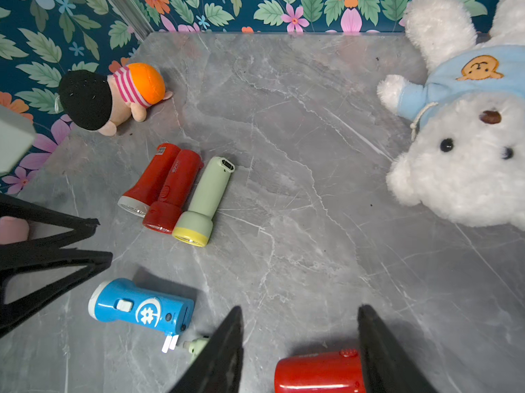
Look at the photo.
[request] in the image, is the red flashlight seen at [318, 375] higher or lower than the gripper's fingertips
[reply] lower
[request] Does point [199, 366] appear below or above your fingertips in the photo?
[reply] below
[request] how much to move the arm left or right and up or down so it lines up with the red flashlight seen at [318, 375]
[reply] 20 mm right / 148 mm down
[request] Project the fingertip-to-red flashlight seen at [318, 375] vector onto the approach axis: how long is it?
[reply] 54 mm
